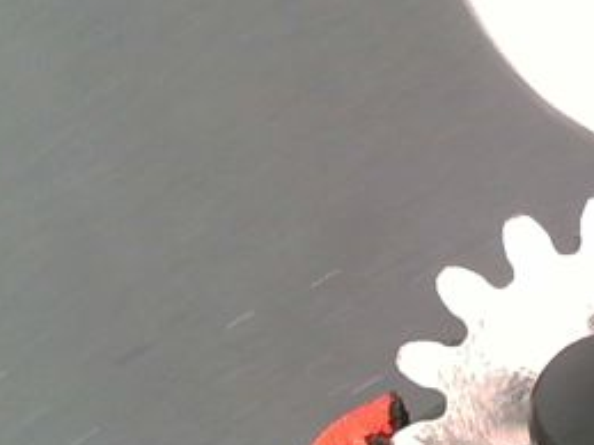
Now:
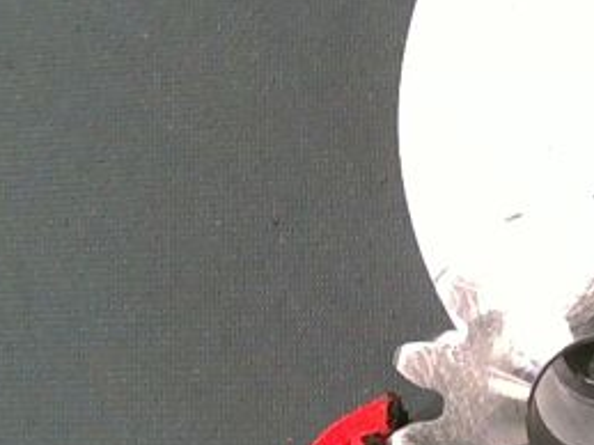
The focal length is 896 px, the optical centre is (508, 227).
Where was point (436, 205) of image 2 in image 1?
out of view
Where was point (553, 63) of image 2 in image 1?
out of view
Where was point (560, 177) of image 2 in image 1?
out of view
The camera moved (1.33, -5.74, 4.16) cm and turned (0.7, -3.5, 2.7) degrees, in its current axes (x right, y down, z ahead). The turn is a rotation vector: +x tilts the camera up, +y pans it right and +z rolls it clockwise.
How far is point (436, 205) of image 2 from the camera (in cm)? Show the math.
Same point in image 1: out of view, so can't triangulate
Estimated depth ≈ 14.1 cm
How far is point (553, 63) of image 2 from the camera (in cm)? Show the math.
Same point in image 1: out of view, so can't triangulate
Estimated depth ≈ 14.3 cm
